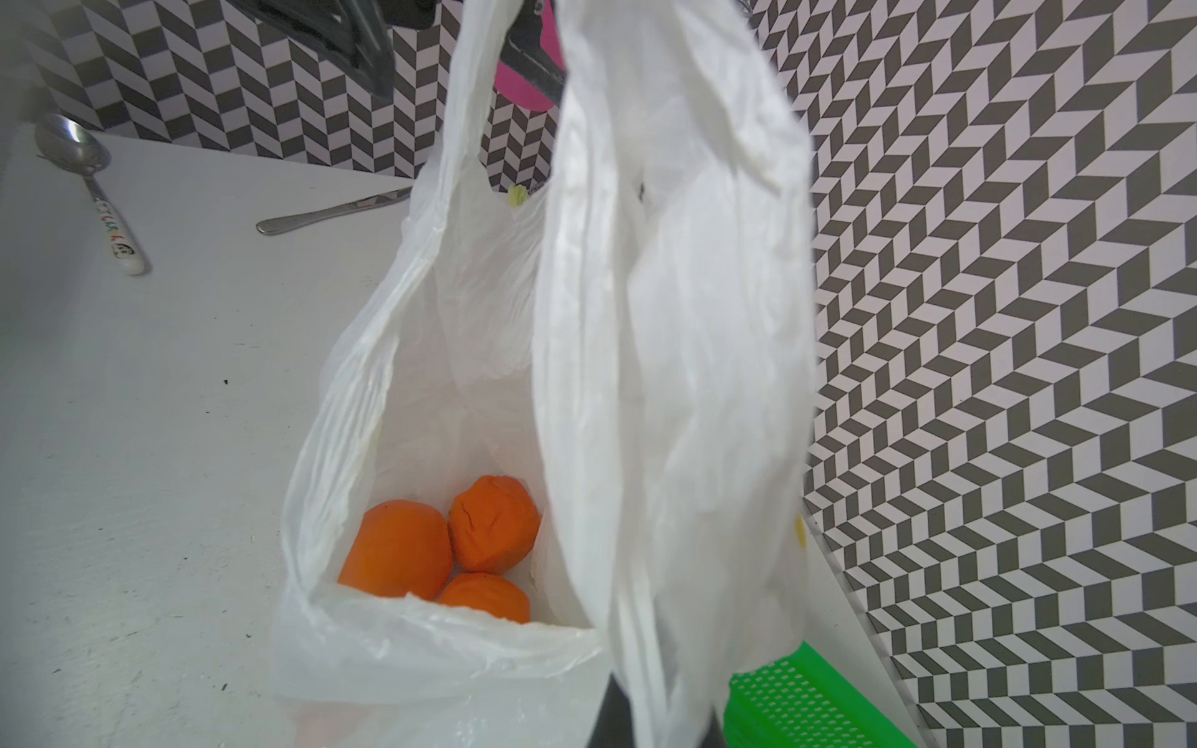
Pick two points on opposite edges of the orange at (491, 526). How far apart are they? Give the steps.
Actual size ~ 6.6 cm
Edges: (464, 492), (519, 560)
Size in the image = sqrt((519 - 464)**2 + (560 - 492)**2) = 87 px
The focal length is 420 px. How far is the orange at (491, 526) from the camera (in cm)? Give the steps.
Depth = focal length * actual size / size in the image = 420 * 6.6 / 87 = 31.9 cm
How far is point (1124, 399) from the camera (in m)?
0.315
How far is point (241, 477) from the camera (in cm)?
32.6
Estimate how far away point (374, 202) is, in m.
0.540
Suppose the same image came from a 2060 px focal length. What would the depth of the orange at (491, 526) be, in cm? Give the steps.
Depth = focal length * actual size / size in the image = 2060 * 6.6 / 87 = 156.3 cm
